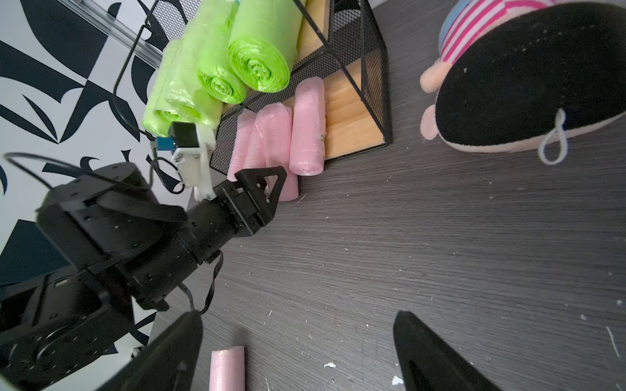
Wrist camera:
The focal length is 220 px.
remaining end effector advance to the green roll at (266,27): 127 millimeters
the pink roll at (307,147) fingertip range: 241 millimeters
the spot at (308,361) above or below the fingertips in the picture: below
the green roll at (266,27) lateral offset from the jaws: 27 millimeters left
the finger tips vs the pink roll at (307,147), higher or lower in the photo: lower
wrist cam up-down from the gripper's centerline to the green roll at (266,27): 119 millimeters up
